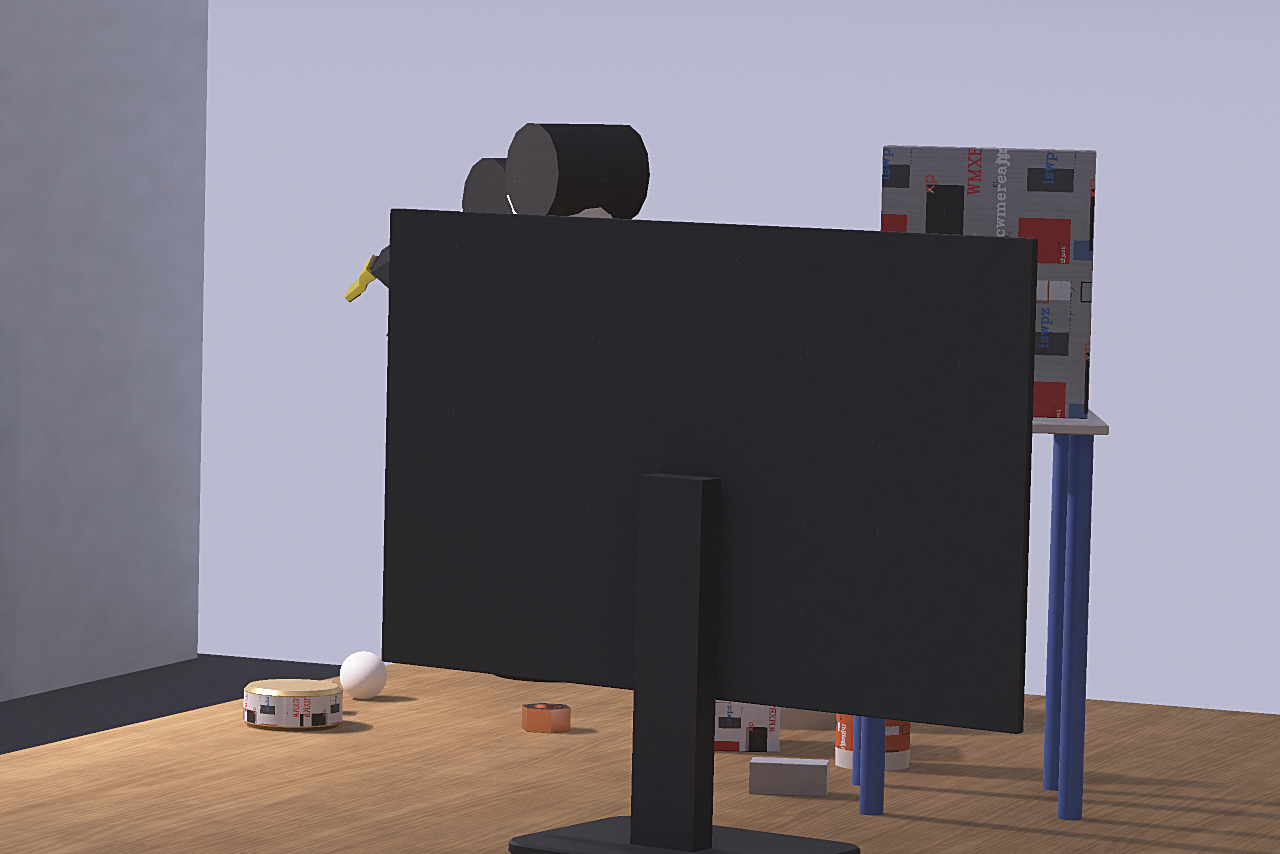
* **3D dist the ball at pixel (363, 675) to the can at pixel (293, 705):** 0.20 meters
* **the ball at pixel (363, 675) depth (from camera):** 4.27 meters
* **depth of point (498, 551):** 3.57 meters
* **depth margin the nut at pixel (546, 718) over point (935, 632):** 0.75 meters
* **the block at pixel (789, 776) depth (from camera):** 3.79 meters
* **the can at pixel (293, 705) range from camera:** 4.07 meters
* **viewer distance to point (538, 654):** 3.55 meters
